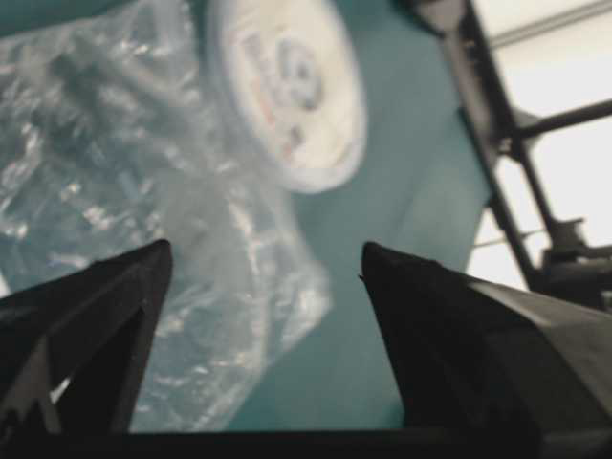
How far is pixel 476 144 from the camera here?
724mm

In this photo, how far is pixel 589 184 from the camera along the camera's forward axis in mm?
1357

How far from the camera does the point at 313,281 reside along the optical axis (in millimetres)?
422

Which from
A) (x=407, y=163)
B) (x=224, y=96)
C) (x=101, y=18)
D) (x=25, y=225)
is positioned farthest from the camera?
(x=407, y=163)

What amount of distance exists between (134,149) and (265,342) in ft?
0.459

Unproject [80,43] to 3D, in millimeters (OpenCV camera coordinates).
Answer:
(-104, -89, 296)

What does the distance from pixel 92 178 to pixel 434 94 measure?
452 millimetres

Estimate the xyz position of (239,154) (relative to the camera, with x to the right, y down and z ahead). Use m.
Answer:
(-0.034, -0.045, 0.380)

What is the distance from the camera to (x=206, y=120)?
1.183 ft

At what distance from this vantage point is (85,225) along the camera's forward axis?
0.281m

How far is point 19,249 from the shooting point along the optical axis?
0.830 feet

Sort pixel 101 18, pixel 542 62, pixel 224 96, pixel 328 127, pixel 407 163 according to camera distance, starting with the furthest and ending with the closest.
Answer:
pixel 542 62 > pixel 407 163 > pixel 328 127 > pixel 224 96 > pixel 101 18

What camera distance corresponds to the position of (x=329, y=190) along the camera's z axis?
0.458 metres

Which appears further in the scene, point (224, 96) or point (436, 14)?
point (436, 14)

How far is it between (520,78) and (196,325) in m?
1.162

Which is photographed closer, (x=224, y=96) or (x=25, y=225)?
(x=25, y=225)

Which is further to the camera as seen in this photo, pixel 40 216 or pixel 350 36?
pixel 350 36

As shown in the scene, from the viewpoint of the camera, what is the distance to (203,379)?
12.76 inches

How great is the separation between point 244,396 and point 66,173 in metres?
0.159

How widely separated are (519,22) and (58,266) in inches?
47.13

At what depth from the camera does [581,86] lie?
4.082 feet

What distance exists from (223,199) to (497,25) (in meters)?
1.078

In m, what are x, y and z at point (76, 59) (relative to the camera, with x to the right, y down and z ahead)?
(-0.105, -0.080, 0.293)
